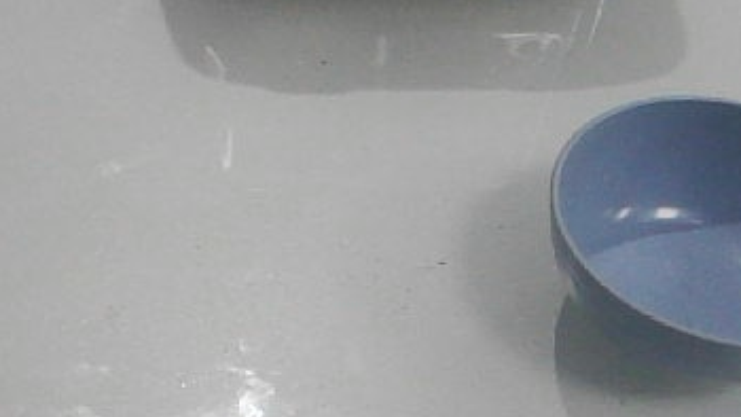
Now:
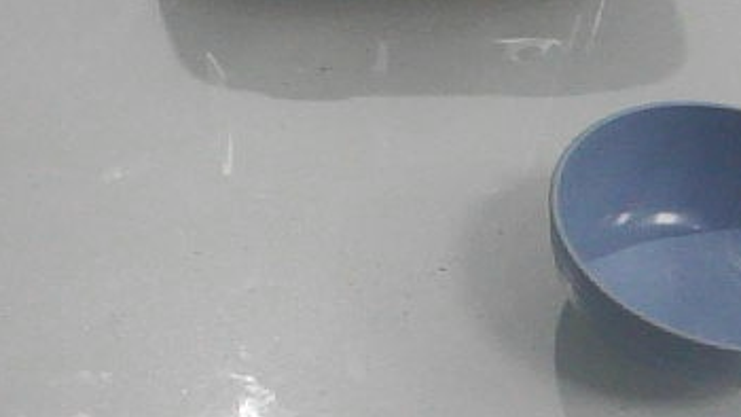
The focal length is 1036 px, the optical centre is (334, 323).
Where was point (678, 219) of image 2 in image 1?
[678, 214]
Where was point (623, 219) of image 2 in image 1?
[624, 213]
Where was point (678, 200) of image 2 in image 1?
[678, 195]
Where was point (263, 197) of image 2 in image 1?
[263, 191]
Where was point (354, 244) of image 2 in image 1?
[354, 238]
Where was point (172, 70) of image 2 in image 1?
[172, 64]
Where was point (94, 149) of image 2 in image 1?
[93, 142]
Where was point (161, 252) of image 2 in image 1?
[161, 246]
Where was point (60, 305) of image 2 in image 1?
[59, 298]
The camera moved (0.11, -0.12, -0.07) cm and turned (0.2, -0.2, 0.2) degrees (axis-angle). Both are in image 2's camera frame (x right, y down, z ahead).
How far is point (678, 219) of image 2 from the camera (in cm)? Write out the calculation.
Match in image 1: (678, 214)
Lens distortion: small
Corrected for the turn = (678, 214) rotated by (-0.2, 0.2, -0.2) degrees = (682, 216)
Parallax in x = 682 - 678 = 4 px, too small to triangulate
Depth by eye ≈ 46.9 cm
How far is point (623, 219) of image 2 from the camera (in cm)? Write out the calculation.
Match in image 1: (624, 213)
Lens distortion: small
Corrected for the turn = (624, 213) rotated by (-0.2, 0.2, -0.2) degrees = (627, 216)
Parallax in x = 627 - 623 = 4 px, too small to triangulate
Depth by eye ≈ 46.5 cm
